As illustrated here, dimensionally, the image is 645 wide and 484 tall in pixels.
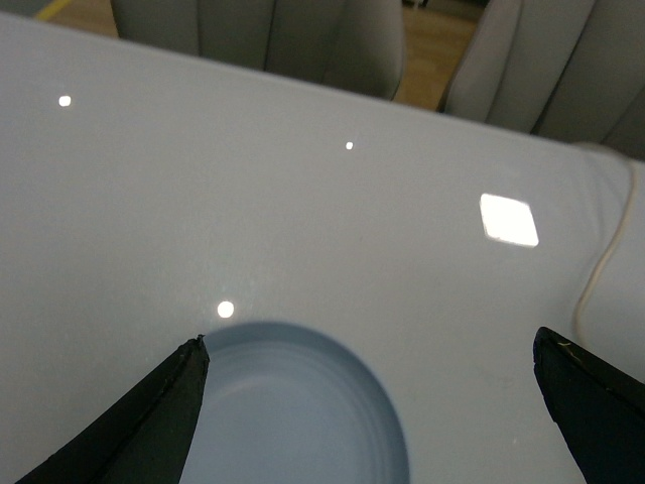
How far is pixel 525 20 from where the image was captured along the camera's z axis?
0.647m

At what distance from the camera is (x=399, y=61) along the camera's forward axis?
0.637m

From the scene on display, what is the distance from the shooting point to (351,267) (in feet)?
1.314

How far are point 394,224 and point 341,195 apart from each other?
0.070m

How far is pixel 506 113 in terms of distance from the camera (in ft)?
2.368

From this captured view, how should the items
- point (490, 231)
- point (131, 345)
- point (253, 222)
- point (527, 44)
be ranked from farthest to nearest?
point (527, 44) → point (490, 231) → point (253, 222) → point (131, 345)

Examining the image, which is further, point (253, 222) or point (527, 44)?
point (527, 44)

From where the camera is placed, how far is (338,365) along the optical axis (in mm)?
330

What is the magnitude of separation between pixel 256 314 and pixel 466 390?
0.192 m

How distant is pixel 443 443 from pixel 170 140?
417mm

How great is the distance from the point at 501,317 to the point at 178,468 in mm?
377

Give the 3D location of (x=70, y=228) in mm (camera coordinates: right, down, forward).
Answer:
(-233, -18, 368)

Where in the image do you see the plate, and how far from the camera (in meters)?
(292, 414), 0.303 meters

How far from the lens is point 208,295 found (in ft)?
1.151

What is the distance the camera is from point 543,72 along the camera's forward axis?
69.7 centimetres

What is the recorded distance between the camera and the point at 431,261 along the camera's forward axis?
0.427 metres

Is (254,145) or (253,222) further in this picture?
(254,145)

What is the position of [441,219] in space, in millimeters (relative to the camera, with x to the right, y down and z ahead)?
(139, -33, 471)
